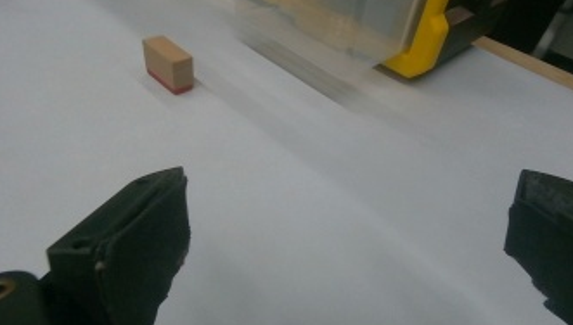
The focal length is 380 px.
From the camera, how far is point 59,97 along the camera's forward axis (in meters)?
0.236

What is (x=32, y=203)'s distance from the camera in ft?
0.580

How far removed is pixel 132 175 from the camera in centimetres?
19.5

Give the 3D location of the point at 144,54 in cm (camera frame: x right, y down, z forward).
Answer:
(-9.4, -7.2, 25.7)

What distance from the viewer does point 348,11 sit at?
0.699 ft

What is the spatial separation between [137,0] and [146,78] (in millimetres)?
137

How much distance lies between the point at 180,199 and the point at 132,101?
185 millimetres

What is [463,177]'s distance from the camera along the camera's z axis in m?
0.223

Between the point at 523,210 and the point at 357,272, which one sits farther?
the point at 357,272

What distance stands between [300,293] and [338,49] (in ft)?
0.488

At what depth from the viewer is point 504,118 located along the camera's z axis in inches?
11.00

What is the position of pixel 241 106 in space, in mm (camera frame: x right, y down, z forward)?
(-29, -37, 251)

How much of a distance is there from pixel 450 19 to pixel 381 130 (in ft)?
0.342

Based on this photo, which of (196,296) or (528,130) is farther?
(528,130)

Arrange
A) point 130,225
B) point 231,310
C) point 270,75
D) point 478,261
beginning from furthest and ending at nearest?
point 270,75, point 478,261, point 231,310, point 130,225

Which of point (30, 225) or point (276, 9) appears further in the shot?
point (276, 9)

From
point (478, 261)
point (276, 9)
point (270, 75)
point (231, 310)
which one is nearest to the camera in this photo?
point (231, 310)

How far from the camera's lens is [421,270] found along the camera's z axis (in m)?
0.171

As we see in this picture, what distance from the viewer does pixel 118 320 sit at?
64mm

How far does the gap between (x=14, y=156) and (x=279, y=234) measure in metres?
0.140

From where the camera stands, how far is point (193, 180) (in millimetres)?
197

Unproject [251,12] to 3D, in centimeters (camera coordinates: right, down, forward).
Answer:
(-2.5, -11.0, 28.0)

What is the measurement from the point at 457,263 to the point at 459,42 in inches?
8.15
